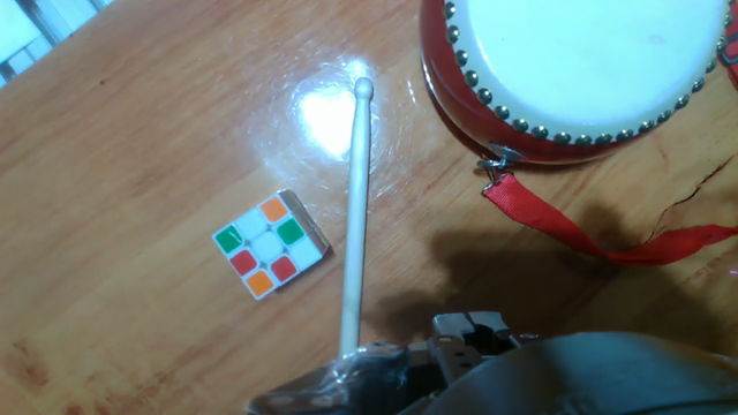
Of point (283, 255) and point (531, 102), point (531, 102) is higher.
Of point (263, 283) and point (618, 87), point (618, 87) is higher.
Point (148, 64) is 0 inches above the table.
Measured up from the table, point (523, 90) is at 4 inches.
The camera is 16 inches above the table.
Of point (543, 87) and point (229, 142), point (543, 87) is higher.
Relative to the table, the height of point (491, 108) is 4 inches.
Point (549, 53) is 4 inches above the table.
